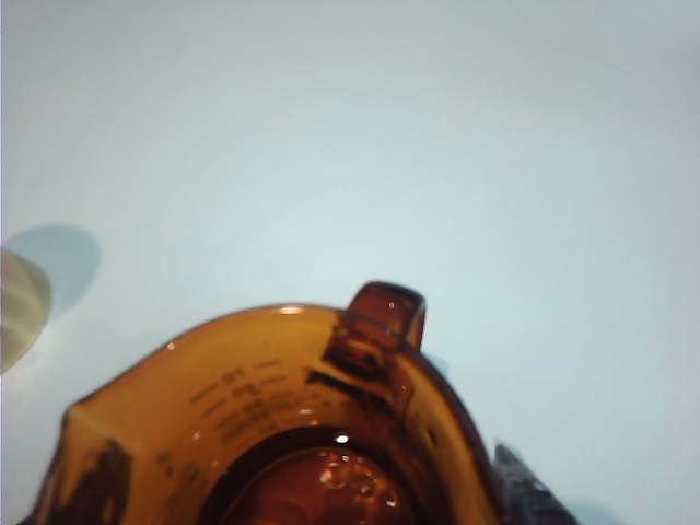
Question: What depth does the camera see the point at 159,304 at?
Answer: 15.7 centimeters

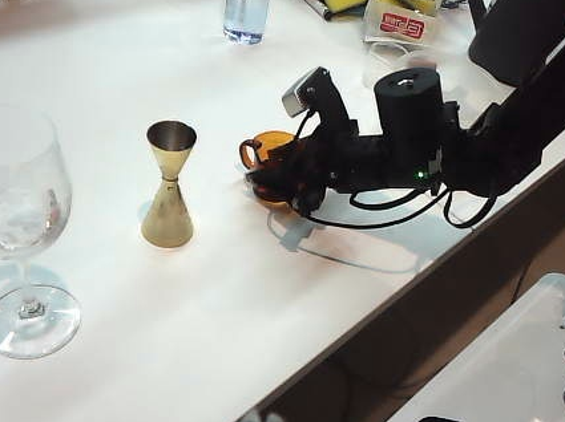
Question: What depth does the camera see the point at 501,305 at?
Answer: 159.8 centimeters

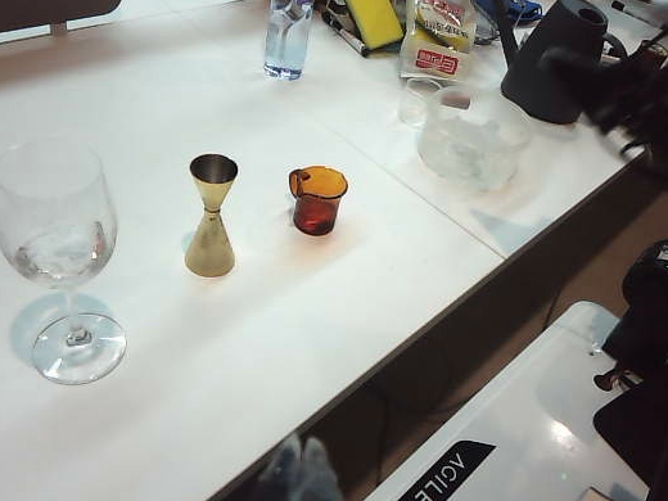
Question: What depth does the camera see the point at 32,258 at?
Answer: 39.8 centimeters

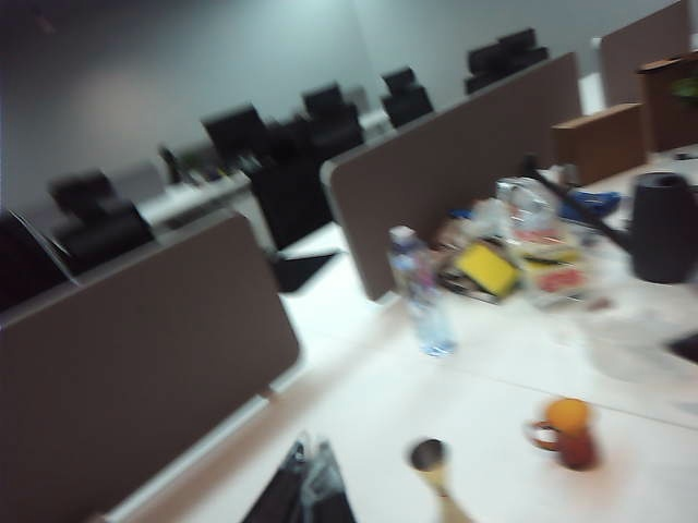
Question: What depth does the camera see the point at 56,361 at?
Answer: 67.0 centimeters

